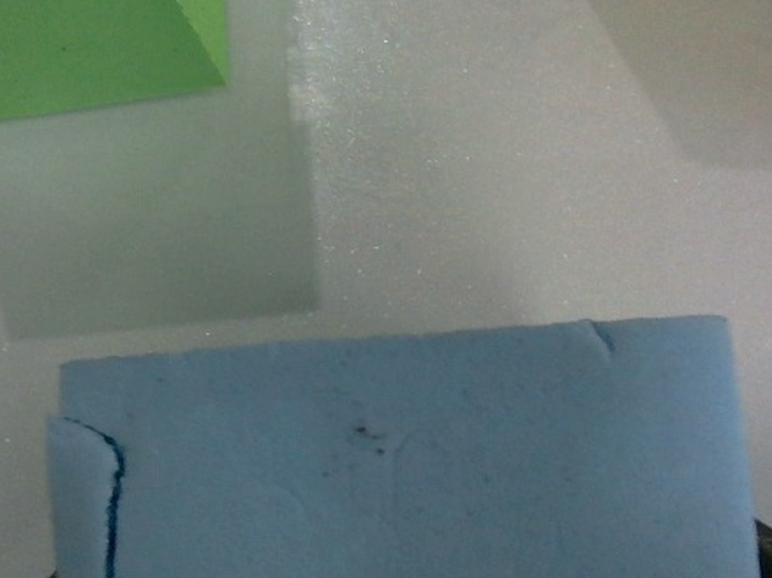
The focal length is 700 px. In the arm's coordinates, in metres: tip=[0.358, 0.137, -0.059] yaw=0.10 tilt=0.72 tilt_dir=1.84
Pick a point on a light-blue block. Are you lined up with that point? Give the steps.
Light-blue block: at (459, 554)
Where the gripper would land, going straight down: (387, 518)
Error right in the image ~ 0.009 m
Error up in the image ~ -0.002 m
Image right, in the arm's axes = (cos(yaw), sin(yaw)) = (cos(0.10), sin(0.10)) = (0.995, 0.100)
Image up, in the arm's axes = (-sin(yaw), cos(yaw)) = (-0.100, 0.995)
Move = error right * image right + error up * image up = 0.009 * (0.995, 0.100) + (-0.002) * (-0.100, 0.995) = (0.009, -0.001) m
Target = tip + move = (0.358, 0.137) + (0.009, -0.001) = (0.367, 0.136) m
Length of the move = sqrt(0.009**2 + (-0.001)**2) = 0.009 m
Lined up (within 0.02 m)? 0.009 < 0.02, so yes
